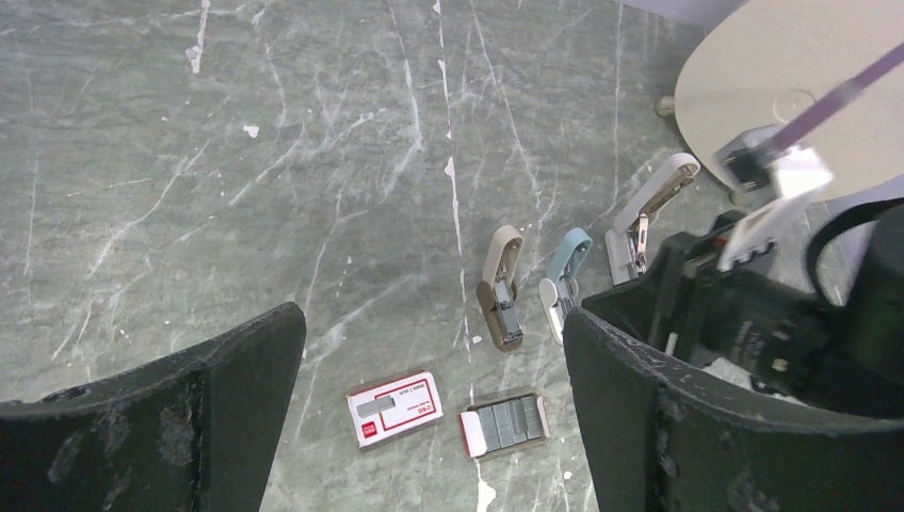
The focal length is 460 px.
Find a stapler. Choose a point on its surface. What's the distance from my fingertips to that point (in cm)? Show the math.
Where the fingertips would meet: pixel (431, 313), depth ≈ 14.9 cm
Stapler: pixel (557, 287), depth ≈ 42.0 cm
Ahead = object depth - fingertip depth = 42.0 - 14.9 = 27.1 cm
Right of the fingertips ≈ 10.3 cm
Down from the fingertips ≈ 0.9 cm
Straight-line distance = √(ahead² + right² + down²) = √(27.1² + 10.3² + 0.9²) = 29.0 cm
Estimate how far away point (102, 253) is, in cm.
31.8
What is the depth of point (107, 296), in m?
0.312
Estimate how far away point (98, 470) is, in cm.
6.3
